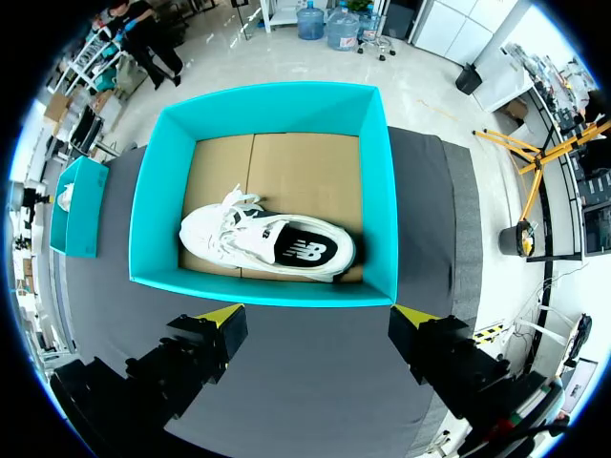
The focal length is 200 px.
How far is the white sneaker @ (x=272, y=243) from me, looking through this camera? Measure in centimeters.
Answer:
22.3 centimeters
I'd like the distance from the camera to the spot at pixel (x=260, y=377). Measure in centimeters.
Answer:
31.5 centimeters
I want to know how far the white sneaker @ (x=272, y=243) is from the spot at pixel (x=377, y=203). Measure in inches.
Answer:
5.9 inches
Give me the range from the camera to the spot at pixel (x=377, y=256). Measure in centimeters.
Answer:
26.4 centimeters
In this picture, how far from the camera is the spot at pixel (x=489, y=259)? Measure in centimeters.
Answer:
110.6 centimeters
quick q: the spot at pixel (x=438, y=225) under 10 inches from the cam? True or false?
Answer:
false
